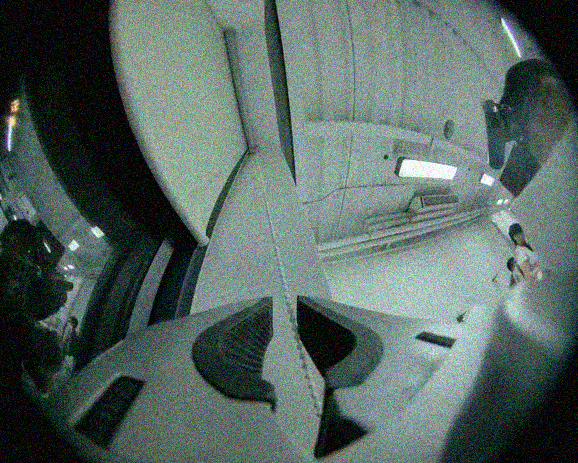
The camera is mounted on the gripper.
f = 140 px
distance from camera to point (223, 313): 2.9 inches
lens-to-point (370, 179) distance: 59.7 inches
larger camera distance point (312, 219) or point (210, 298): Point (312, 219)
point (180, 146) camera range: 7.4 inches
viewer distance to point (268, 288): 8.4 inches
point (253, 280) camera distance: 8.8 inches
